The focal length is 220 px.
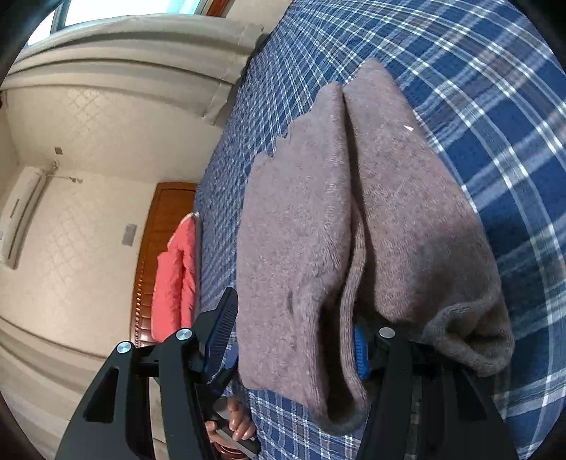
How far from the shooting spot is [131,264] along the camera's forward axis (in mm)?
1194

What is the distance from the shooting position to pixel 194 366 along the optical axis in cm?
6.3

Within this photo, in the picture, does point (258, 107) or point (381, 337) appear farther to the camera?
point (258, 107)

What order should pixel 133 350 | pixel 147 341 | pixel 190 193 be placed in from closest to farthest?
pixel 133 350 → pixel 147 341 → pixel 190 193

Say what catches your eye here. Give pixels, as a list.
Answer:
- garment [406, 219]

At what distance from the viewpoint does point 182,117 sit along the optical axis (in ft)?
3.442

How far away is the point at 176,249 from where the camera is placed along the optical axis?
0.884m

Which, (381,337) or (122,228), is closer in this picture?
(381,337)

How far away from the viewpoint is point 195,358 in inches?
2.65

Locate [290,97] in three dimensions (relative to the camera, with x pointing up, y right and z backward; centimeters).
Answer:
(21.0, 0.8, -27.8)

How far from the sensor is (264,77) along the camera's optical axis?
0.478 meters

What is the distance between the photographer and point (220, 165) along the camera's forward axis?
83.8cm

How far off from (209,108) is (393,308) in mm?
1180

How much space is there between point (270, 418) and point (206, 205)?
960 millimetres

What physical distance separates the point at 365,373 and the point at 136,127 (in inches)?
61.94

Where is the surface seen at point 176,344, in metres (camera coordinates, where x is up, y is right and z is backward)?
(-0.040, -0.041, -0.067)

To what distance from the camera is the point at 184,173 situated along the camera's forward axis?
1454 mm

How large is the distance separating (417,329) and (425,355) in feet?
0.079
